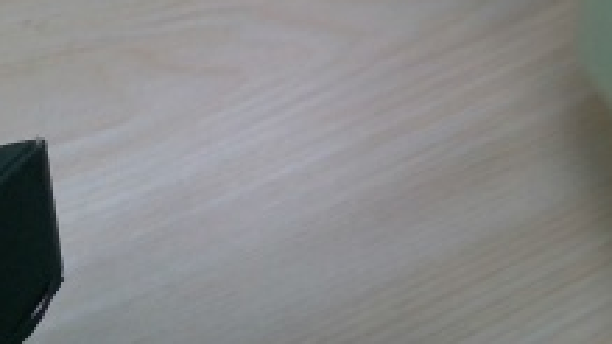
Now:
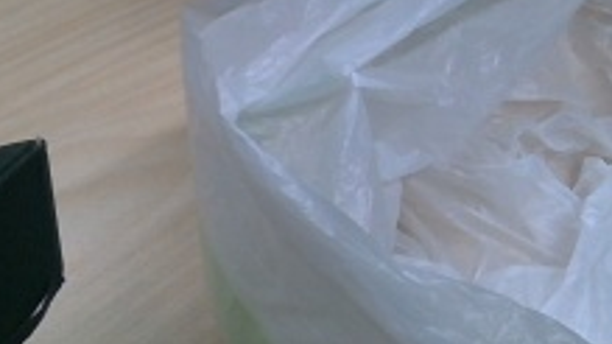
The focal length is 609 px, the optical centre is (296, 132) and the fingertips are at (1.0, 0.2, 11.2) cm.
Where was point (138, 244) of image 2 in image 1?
[448, 45]
